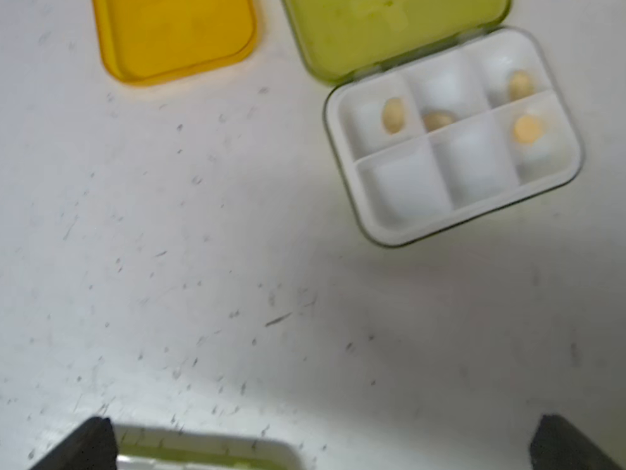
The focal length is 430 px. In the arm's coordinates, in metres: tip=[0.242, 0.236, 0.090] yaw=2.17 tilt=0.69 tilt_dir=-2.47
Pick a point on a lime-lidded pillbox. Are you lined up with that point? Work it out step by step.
Lime-lidded pillbox: pixel (425, 63)
Spot straight below the gripper: (338, 376)
Error right in the picture ≈ 0.039 m
Error up in the picture ≈ 0.124 m
Picture right, in the arm's axes = (cos(yaw), sin(yaw)) = (cos(2.17), sin(2.17)) = (-0.564, 0.826)
Picture up, in the arm's axes = (-sin(yaw), cos(yaw)) = (-0.826, -0.564)
Move = error right × picture right + error up × picture up = 0.039 × (-0.564, 0.826) + 0.124 × (-0.826, -0.564) = (-0.124, -0.038) m
New position = tip + move = (0.242, 0.236) + (-0.124, -0.038) = (0.118, 0.198) m
Length of the move = √((-0.124)² + (-0.038)²) = 0.130 m
Lined up (within 0.02 m)? 0.130 ≥ 0.02, so no
